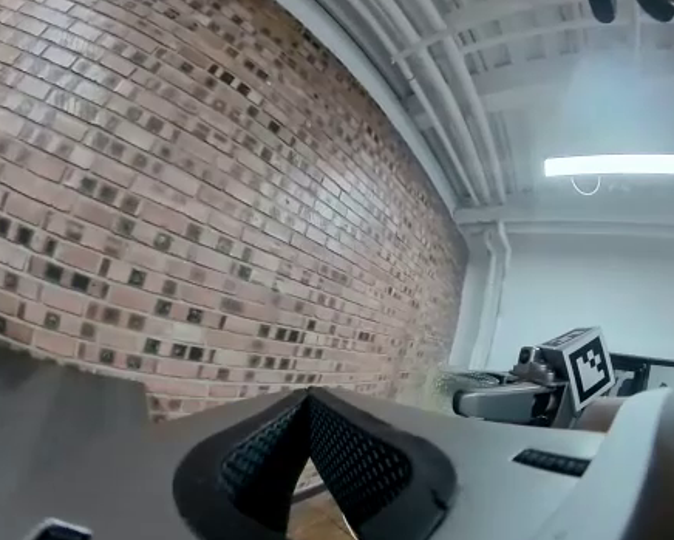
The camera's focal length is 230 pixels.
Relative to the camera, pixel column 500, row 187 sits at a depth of 1.9 meters.
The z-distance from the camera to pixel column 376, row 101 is 1.2 meters.
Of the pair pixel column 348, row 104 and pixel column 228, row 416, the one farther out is pixel column 348, row 104.
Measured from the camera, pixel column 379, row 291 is 1.4 meters away.
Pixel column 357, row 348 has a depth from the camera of 1.3 meters.
